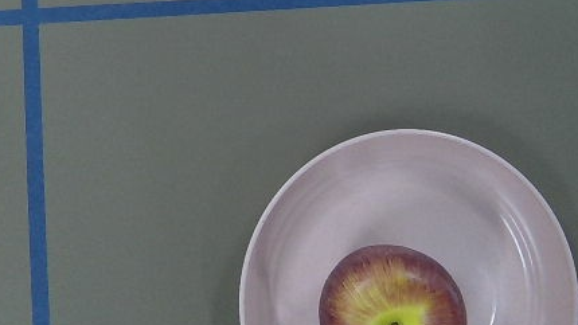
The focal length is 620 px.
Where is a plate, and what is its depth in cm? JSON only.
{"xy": [426, 191], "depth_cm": 39.5}
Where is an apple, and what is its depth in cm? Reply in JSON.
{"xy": [390, 308], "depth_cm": 32.1}
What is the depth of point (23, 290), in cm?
38.3
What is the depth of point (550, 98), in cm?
41.1
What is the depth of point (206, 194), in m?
0.394
